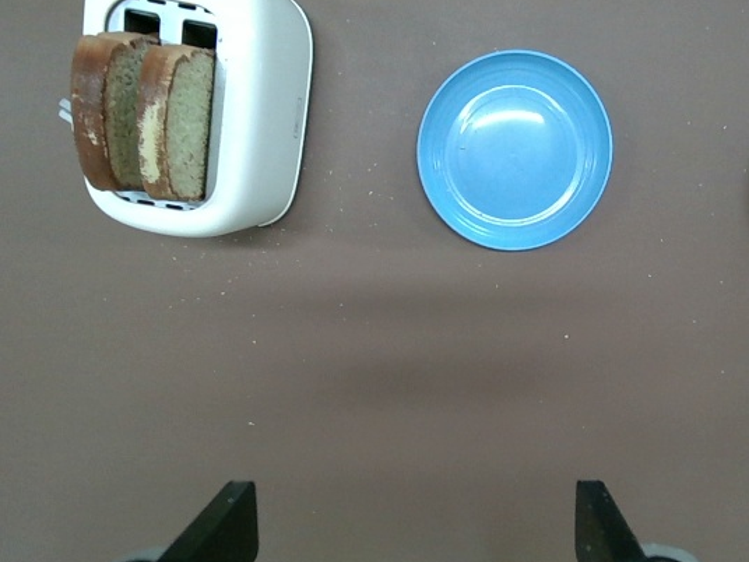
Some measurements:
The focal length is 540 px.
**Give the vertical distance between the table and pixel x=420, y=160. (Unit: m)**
about 0.024 meters

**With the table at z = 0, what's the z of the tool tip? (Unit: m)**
about 0.441 meters

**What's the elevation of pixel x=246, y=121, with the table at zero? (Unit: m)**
about 0.157 meters

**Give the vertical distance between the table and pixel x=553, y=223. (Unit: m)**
about 0.016 meters

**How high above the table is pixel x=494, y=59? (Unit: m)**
about 0.023 meters

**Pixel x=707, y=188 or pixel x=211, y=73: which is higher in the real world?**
pixel x=211, y=73

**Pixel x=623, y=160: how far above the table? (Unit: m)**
about 0.000 meters

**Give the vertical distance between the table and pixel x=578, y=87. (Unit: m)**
about 0.021 meters

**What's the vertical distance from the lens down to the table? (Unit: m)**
about 0.588 meters

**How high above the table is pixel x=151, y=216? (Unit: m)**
about 0.160 meters

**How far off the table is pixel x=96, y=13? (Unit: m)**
about 0.160 meters

